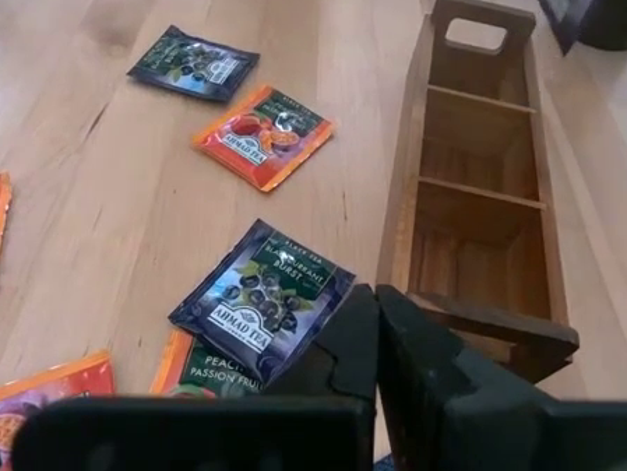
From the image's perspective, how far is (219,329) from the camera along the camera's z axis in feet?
0.728

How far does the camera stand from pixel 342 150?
30.8 centimetres

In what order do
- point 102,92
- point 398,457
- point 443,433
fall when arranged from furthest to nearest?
point 102,92 → point 398,457 → point 443,433

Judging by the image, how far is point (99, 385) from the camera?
20.2 cm

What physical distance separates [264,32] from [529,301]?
0.293 meters

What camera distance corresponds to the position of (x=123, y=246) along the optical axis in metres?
0.250

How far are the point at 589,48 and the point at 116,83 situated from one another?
407 millimetres

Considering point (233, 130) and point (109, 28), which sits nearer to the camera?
point (233, 130)

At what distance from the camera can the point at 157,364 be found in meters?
0.215

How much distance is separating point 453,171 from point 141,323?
20.7 cm

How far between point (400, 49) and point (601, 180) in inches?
7.38

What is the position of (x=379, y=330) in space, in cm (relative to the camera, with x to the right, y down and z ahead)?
(1.3, 1.8, 8.7)

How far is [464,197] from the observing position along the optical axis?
9.26 inches

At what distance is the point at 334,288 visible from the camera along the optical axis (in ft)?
0.800

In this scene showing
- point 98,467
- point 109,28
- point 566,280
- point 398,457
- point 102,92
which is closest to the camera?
point 98,467

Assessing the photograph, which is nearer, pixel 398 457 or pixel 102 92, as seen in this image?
pixel 398 457

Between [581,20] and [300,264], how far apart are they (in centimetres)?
34.9

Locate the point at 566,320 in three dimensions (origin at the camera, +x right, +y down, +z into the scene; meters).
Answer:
(0.109, 0.037, 0.192)

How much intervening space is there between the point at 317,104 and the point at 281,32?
9.2 cm

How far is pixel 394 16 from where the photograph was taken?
0.411m

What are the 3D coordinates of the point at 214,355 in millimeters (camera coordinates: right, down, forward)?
(-47, 57, 217)

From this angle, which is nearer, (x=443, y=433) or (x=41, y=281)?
(x=443, y=433)

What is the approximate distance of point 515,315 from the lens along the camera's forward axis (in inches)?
6.99
